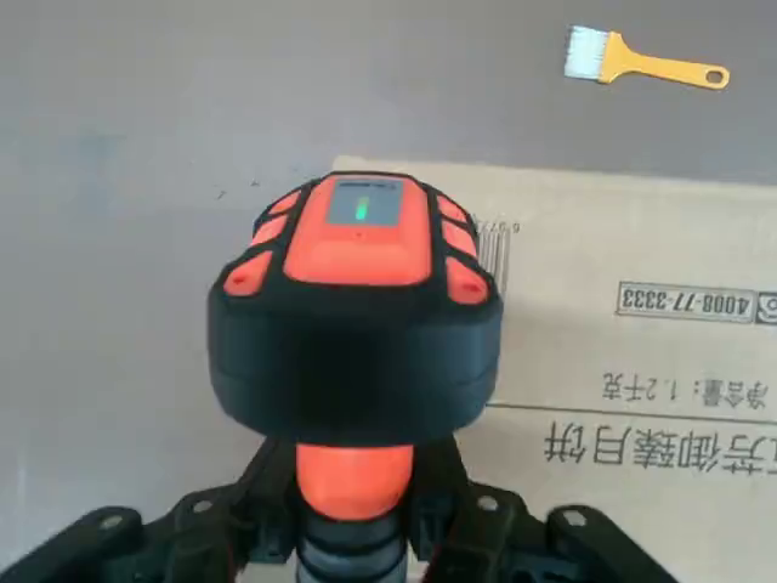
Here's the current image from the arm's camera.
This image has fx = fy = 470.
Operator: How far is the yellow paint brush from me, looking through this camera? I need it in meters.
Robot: 0.415
